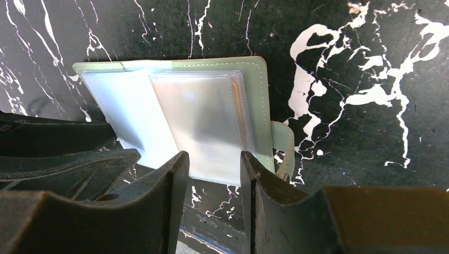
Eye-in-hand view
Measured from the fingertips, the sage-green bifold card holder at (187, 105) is 1.5 inches away.
